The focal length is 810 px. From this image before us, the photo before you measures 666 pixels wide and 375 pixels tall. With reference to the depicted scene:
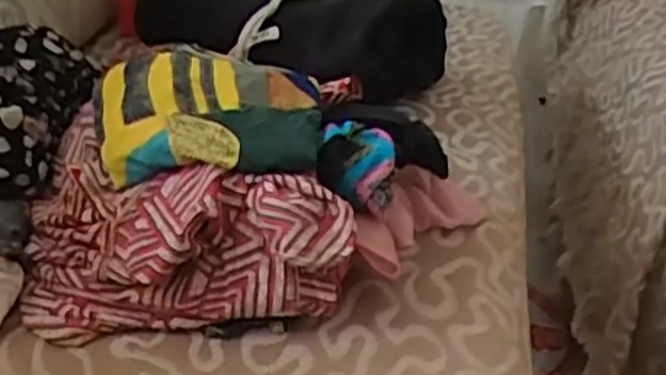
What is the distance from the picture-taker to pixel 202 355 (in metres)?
0.521

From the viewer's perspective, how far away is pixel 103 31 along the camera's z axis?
3.257 feet

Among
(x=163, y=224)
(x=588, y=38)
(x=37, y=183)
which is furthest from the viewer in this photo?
(x=588, y=38)

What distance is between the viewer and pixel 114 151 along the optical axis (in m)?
0.544

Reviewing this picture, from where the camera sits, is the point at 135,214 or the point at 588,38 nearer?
the point at 135,214

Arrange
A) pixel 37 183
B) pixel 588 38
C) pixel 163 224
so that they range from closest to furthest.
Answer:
pixel 163 224 < pixel 37 183 < pixel 588 38

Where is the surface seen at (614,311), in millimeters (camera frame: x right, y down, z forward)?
(312, 139, 933)

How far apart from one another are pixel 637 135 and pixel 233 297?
603mm

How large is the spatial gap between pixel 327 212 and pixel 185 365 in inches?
5.32

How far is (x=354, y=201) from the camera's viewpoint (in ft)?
1.799

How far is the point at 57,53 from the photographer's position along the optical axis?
65.5 cm

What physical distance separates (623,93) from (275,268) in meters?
0.652

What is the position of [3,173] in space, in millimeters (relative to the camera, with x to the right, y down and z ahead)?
(-235, -10, 562)

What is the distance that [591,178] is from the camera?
106.0 centimetres

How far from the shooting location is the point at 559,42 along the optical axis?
3.840ft

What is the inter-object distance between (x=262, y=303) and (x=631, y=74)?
2.144 feet

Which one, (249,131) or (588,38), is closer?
(249,131)

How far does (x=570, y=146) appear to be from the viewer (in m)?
1.159

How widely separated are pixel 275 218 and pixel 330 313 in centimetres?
7.7

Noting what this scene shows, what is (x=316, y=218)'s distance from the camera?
1.707 ft

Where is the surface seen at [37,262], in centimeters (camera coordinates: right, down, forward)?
(-21.0, 5.3, 56.0)

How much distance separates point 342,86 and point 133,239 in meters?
0.208
